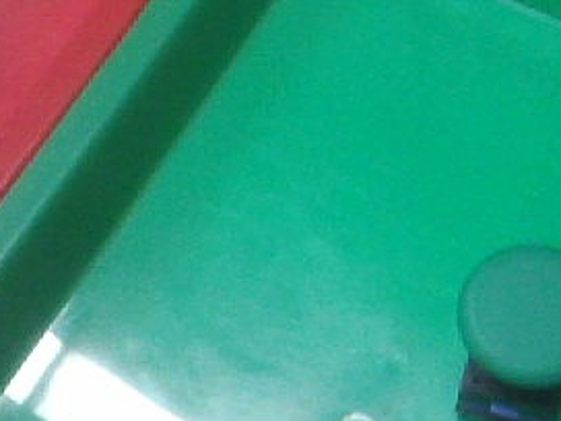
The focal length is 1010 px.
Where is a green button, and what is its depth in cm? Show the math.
Pixel: (533, 312)
Edge pixels: (534, 246), (534, 386)
Apparent size = 386 − 246 = 140 px
True size ≈ 3.6 cm
Depth = focal length × true size / apparent size = 1010 × 3.6 / 140 = 26.0 cm
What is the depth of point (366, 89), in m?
0.362
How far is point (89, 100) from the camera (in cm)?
33.0
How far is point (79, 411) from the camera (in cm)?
32.1
